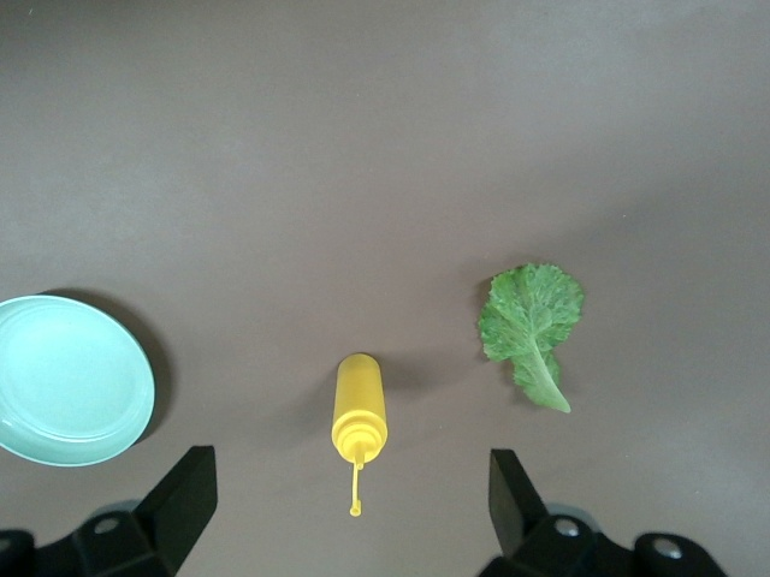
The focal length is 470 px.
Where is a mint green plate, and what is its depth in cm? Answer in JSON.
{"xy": [76, 373], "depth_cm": 50.7}
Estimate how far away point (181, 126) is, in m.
0.45
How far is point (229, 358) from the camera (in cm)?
51.8
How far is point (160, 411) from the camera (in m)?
0.53
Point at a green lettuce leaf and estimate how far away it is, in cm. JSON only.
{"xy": [531, 313], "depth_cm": 49.9}
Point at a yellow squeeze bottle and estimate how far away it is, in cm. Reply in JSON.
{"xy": [359, 429], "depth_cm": 38.4}
